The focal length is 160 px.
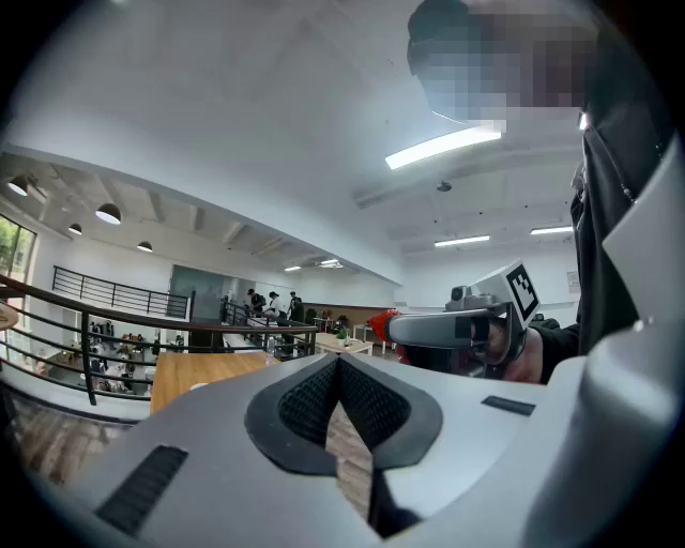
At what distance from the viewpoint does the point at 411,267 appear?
4.48 m

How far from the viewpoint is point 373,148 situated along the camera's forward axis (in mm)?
1801

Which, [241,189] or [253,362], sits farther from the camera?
[241,189]

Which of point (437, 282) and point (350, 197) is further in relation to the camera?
point (437, 282)

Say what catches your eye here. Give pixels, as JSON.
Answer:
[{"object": "strawberry", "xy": [385, 322]}]

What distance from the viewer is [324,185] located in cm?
232.4

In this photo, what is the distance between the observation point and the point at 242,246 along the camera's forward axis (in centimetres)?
544.4

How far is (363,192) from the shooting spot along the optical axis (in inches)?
104.04

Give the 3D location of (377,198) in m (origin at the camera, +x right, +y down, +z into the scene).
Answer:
(0.607, -1.373, 2.634)

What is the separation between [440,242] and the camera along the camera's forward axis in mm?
2955

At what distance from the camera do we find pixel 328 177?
2345 mm

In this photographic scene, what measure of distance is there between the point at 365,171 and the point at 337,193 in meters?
0.58

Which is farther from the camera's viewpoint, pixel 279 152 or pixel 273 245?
pixel 273 245

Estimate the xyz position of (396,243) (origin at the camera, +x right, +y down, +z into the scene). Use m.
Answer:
(1.444, -0.896, 4.159)

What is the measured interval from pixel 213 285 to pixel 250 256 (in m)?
1.79

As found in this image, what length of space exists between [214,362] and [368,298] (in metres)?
4.54

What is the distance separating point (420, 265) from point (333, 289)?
3105 millimetres

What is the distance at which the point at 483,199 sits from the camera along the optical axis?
2.22m
